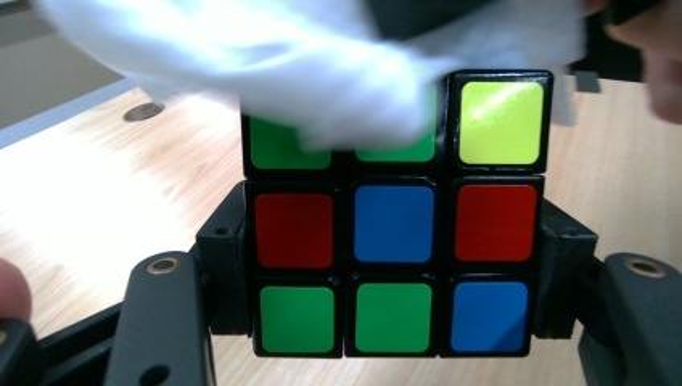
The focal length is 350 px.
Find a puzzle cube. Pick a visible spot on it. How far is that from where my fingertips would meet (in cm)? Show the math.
Where the fingertips would meet: pixel (371, 199), depth ≈ 11.2 cm
Puzzle cube: pixel (394, 242), depth ≈ 7.1 cm
Forward = object depth - fingertip depth = 7.1 - 11.2 = -4.1 cm
Right of the fingertips ≈ 0.1 cm
Down from the fingertips ≈ 0.8 cm
Straight-line distance = √(forward² + right² + down²) = √((-4.1)² + 0.1² + 0.8²) = 4.2 cm
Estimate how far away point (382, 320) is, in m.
0.074
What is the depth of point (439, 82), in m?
0.067
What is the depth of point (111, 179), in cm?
31.3
